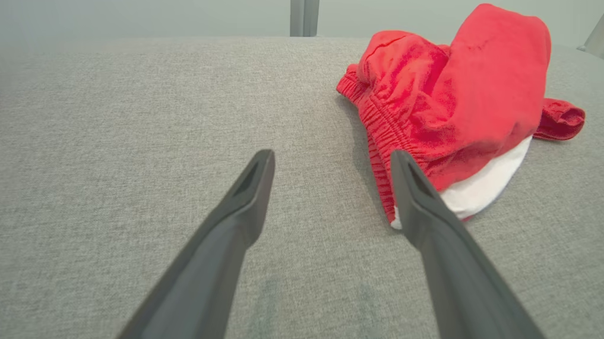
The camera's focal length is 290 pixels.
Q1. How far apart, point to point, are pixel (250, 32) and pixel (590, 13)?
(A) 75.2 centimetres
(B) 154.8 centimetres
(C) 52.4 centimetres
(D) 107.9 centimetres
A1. (D) 107.9 centimetres

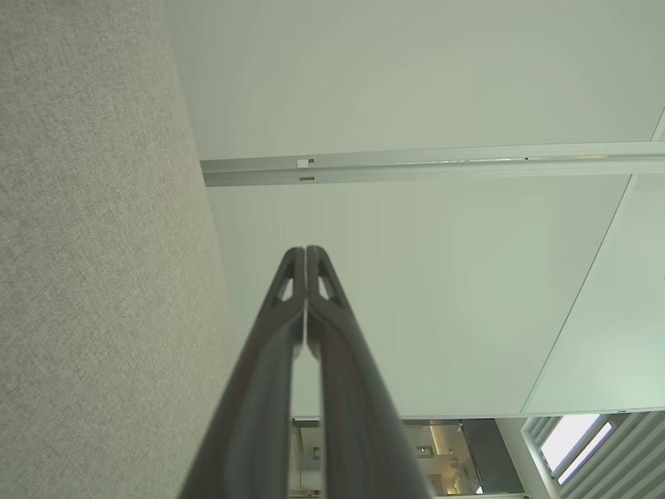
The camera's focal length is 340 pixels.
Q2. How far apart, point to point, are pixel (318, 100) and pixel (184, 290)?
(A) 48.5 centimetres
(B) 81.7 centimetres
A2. (A) 48.5 centimetres

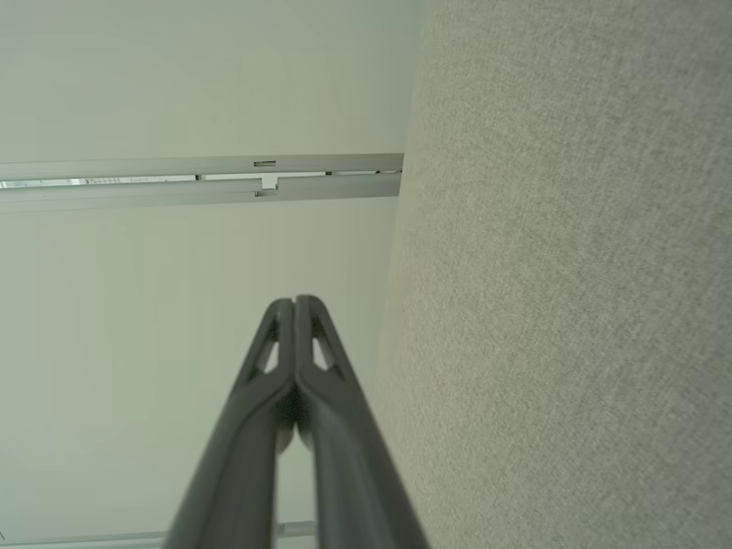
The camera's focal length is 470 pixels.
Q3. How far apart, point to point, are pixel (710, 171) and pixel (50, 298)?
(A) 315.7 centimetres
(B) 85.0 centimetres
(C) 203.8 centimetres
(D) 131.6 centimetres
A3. (B) 85.0 centimetres

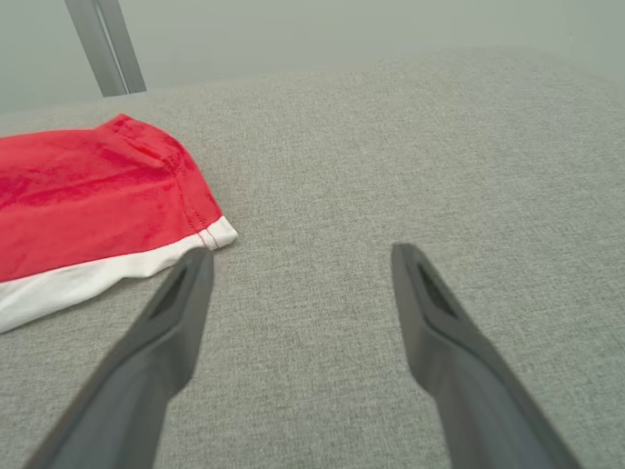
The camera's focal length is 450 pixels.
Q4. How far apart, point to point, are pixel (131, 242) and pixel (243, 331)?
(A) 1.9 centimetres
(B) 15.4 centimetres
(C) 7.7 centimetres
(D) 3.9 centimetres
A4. (C) 7.7 centimetres

